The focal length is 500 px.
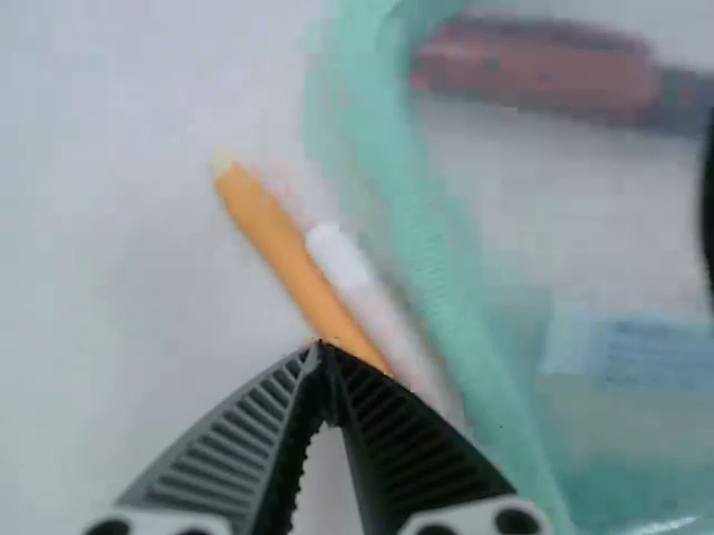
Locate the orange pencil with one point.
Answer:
[273,251]

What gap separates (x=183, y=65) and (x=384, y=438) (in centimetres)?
9.1

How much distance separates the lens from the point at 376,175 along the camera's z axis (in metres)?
0.113

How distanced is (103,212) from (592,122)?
0.116m

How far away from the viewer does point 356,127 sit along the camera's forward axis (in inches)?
4.37

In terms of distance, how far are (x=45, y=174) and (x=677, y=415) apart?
0.162 meters

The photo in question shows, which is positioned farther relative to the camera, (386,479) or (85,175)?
(85,175)

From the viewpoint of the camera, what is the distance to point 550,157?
0.342 ft

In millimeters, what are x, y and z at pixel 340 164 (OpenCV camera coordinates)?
(-4, -24, 114)

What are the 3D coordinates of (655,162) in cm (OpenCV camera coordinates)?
(5.9, -2.1, 10.0)

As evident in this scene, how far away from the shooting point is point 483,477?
8.5 centimetres

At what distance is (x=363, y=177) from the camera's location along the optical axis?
4.47 inches

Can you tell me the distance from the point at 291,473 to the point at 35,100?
0.107m

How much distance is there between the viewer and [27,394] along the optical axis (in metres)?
0.150

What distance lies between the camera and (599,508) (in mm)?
124

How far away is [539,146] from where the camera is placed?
10.4 cm

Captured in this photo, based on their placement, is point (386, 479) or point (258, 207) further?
point (258, 207)
